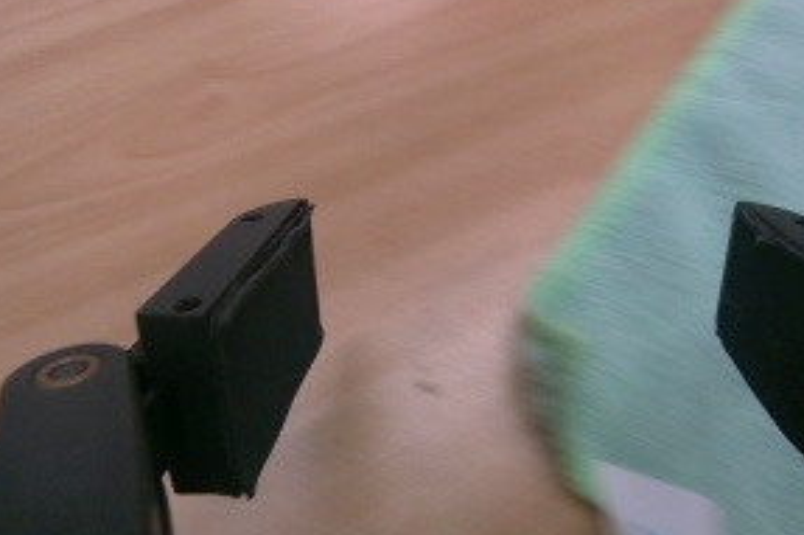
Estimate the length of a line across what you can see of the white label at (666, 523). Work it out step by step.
Physical span: about 2.2 cm
Endpoints: (609, 523), (721, 523)
Apparent span = 721 - 609 = 112 px
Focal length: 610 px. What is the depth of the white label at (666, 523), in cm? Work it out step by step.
Distance = focal length * physical span / apparent span = 610 * 2.2 / 112 = 12.0 cm
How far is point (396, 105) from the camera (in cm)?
15.6
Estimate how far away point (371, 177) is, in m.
0.147
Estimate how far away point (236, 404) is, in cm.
7.0
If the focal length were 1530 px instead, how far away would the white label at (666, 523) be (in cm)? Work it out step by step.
Distance = focal length * physical span / apparent span = 1530 * 2.2 / 112 = 30.1 cm
